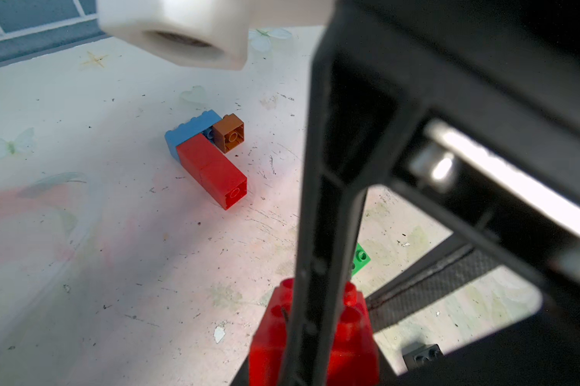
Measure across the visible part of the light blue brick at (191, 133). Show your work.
Real span ≈ 6.4 cm
Edge pixels: (169, 148), (219, 116)
Span in the image = sqrt((219 - 169)^2 + (148 - 116)^2) = 59 px
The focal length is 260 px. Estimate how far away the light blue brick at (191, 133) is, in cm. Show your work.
Distance = focal length * real span / span in the image = 260 * 6.4 / 59 = 28.2 cm
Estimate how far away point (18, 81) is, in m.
0.301
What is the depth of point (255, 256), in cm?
27.0
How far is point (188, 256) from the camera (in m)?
0.256
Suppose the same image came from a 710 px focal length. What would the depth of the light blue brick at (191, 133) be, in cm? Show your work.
Distance = focal length * real span / span in the image = 710 * 6.4 / 59 = 77.0 cm
